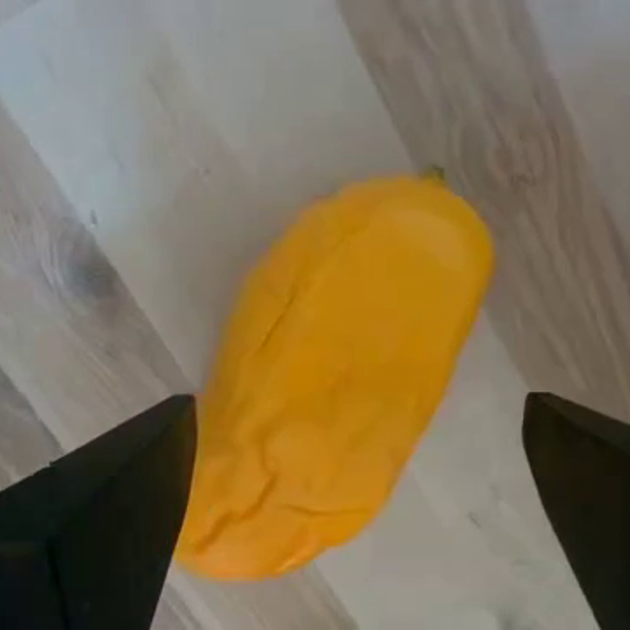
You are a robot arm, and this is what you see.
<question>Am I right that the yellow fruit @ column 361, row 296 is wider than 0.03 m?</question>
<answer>yes</answer>
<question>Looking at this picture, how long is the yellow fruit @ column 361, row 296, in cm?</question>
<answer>around 10.9 cm</answer>
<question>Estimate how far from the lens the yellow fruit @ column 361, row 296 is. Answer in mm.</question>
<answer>around 130 mm</answer>
